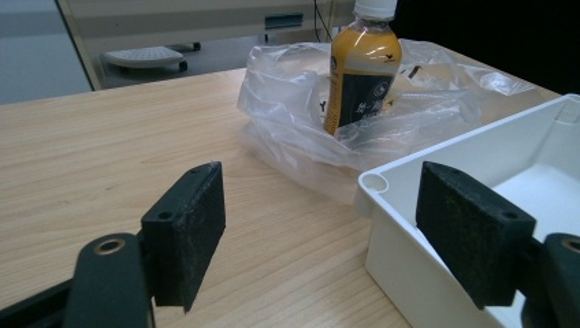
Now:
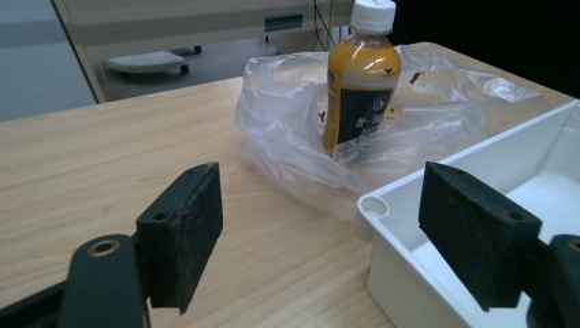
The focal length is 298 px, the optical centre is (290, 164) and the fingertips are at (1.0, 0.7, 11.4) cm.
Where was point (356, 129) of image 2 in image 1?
[357, 114]
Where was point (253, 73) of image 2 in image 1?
[257, 59]
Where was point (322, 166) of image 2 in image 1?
[324, 145]
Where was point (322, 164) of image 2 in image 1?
[324, 143]
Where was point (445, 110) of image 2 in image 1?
[443, 96]
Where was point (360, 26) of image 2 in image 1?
[363, 13]
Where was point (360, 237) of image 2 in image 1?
[360, 212]
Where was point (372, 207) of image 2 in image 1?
[373, 183]
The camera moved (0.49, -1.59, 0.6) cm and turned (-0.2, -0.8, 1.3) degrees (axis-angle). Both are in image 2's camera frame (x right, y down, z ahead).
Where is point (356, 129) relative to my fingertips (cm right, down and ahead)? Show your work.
Match in image 1: (357, 114)
Lens distortion: small
Without the rotation = (357, 114) rotated by (0.2, 0.8, -1.3) degrees = (360, 111)
Shift in y = 111 - 129 = -18 px
Pixels from centre = 111 - 164 = -53 px
Depth = (focal length × move down - pixels from centre × move ahead) / shift = (298 × (-1.59) - (-53) × 0.6) / (-18) = (-473.82 - (-31.8)) / (-18) = -442.02 / (-18) = 24.6 cm
Right of the camera = (x - centre x) × depth / focal length = (356 - 290) × 24.6 / 298 = 5.4 cm
Down from the camera = (y - centre y) × depth / focal length = (129 - 164) × 24.6 / 298 = -2.9 cm
From the fingertips = (right, down, depth) - fingertips = (5.4, -2.9, 24.6) - (1.0, 0.7, 11.4) = (4.4, -3.6, 13.2) cm
Between the fingers? no
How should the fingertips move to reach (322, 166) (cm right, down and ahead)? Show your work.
Match in image 1: (324, 145)
Lens distortion: small
Without the rotation = (324, 145) rotated by (0.2, 0.8, -1.3) degrees = (328, 143)
Shift in y = 143 - 166 = -23 px
Pixels from centre = 143 - 164 = -21 px
Depth = (focal length × move down - pixels from centre × move ahead) / shift = (298 × (-1.59) - (-21) × 0.6) / (-23) = (-473.82 - (-12.6)) / (-23) = -461.22 / (-23) = 20.1 cm
Right of the camera = (x - centre x) × depth / focal length = (322 - 290) × 20.1 / 298 = 2.2 cm
Down from the camera = (y - centre y) × depth / focal length = (166 - 164) × 20.1 / 298 = 0.1 cm
From the fingertips = (right, down, depth) - fingertips = (2.2, 0.1, 20.1) - (1.0, 0.7, 11.4) = (1.2, -0.6, 8.7) cm
Between the fingers? no
